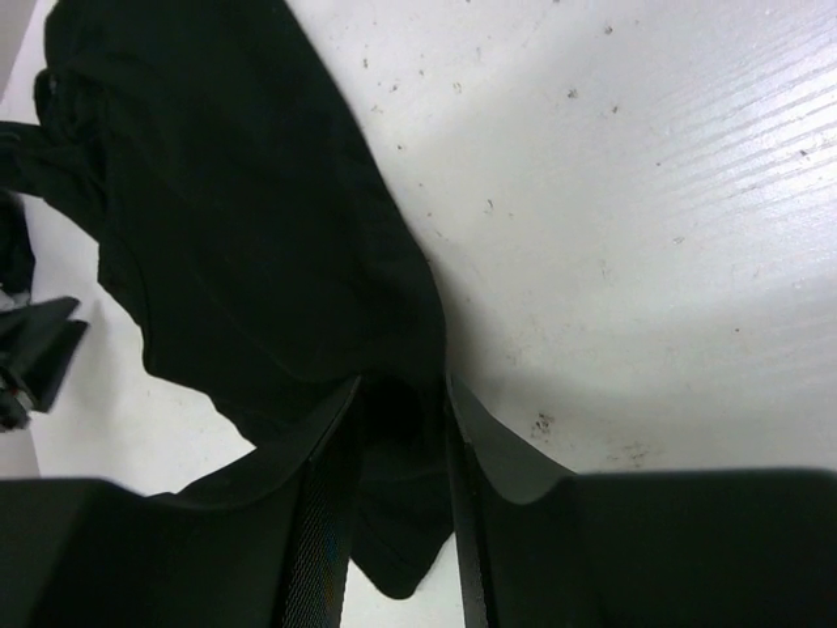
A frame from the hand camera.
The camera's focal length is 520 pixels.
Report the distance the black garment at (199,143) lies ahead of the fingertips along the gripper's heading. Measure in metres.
Approx. 0.158 metres.
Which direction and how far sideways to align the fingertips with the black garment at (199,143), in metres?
0.108 metres to the left.
